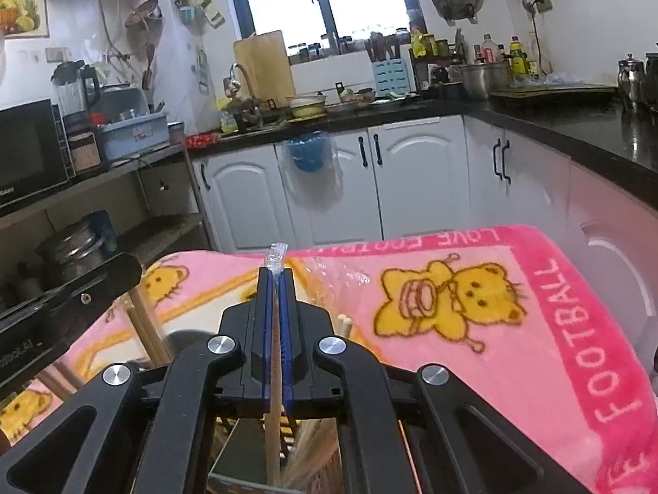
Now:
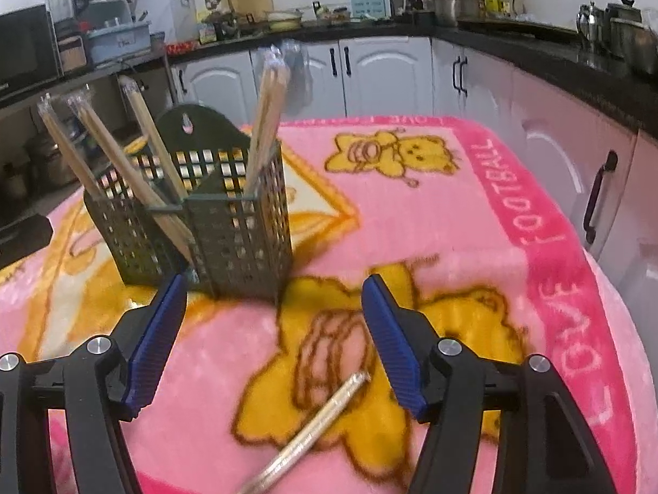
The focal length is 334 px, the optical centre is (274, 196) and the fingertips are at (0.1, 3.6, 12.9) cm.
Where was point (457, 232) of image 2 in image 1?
[534, 422]
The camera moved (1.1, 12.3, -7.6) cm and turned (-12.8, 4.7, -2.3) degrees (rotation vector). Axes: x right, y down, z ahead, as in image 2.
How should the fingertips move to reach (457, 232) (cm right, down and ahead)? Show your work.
In image 1: (534, 422)
Lens distortion: too large to triangulate
Depth ≈ 31.2 cm
Right of the camera ≈ 19.3 cm
Down from the camera ≈ 3.8 cm
Offset = (right, down, depth) − fingertips = (19.3, 3.8, 31.2) − (0.1, 3.6, 12.9) = (19.2, 0.2, 18.3) cm
Between the fingers? no
